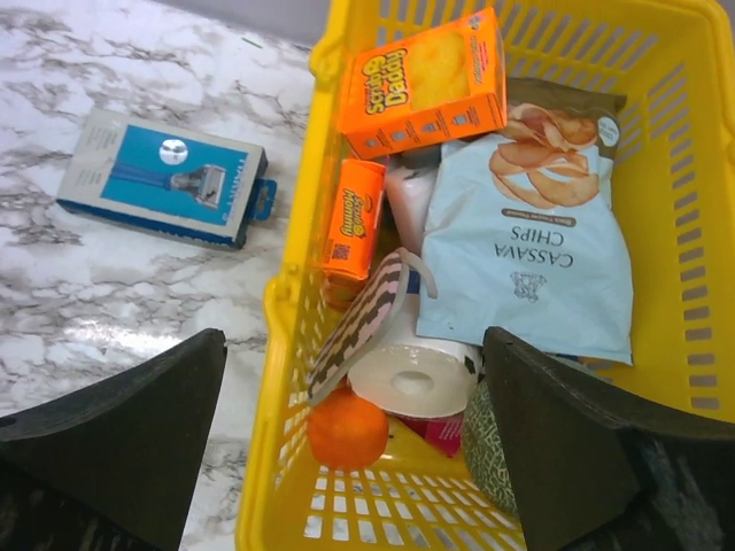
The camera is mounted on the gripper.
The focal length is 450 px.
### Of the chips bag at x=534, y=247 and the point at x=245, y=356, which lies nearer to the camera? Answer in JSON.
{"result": "chips bag at x=534, y=247"}

